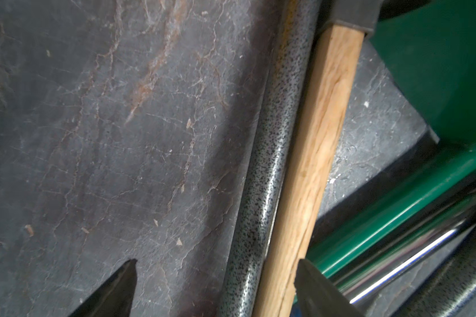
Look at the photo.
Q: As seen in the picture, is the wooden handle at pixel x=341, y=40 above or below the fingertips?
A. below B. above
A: B
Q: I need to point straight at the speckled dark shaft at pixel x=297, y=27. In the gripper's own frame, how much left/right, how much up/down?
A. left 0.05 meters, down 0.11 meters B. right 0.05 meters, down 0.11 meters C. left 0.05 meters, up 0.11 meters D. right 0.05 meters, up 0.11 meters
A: D
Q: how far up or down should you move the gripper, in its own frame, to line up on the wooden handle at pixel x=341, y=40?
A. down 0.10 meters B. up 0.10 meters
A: B
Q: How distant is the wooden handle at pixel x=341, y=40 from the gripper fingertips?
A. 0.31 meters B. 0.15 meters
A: B
